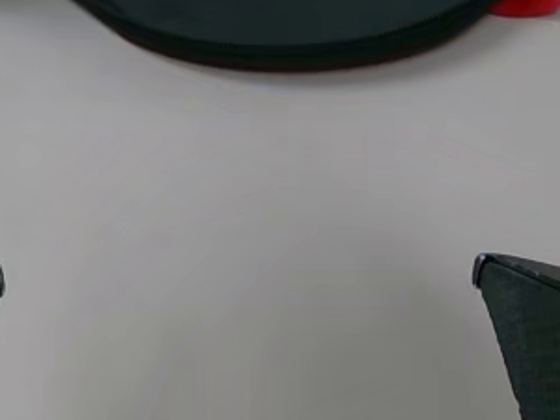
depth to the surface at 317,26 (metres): 0.265
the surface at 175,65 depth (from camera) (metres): 0.259
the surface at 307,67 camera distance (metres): 0.250
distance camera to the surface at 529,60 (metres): 0.250
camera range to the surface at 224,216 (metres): 0.211
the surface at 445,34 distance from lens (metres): 0.255
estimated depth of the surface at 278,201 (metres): 0.214
